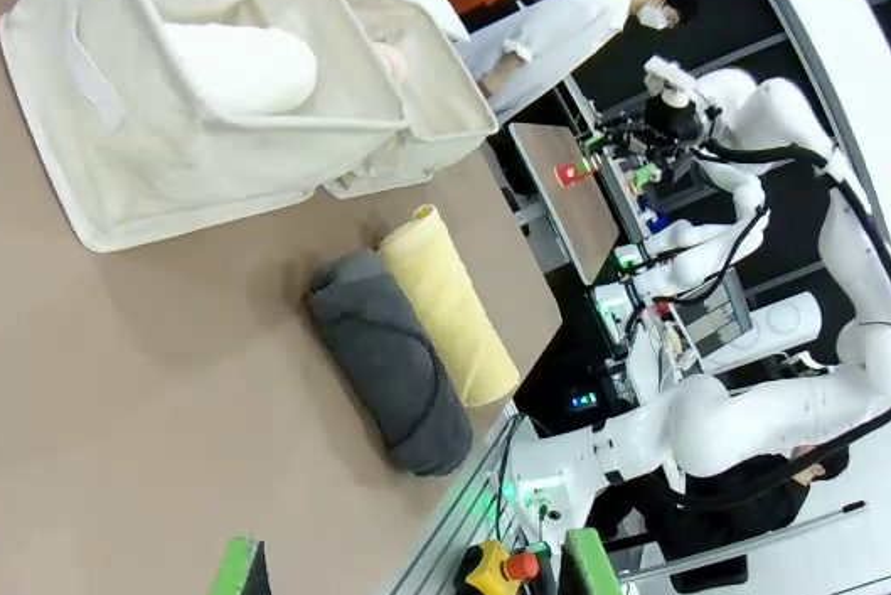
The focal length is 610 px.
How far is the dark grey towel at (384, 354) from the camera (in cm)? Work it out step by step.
Physical span ~ 20.5 cm
Opposite edges: (333, 265), (451, 471)
Apparent span = sqrt((451 - 333)**2 + (471 - 265)**2) = 237 px
Depth = focal length * physical span / apparent span = 610 * 20.5 / 237 = 52.8 cm
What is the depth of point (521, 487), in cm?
103.1
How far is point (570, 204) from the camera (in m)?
2.083
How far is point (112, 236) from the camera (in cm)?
36.7
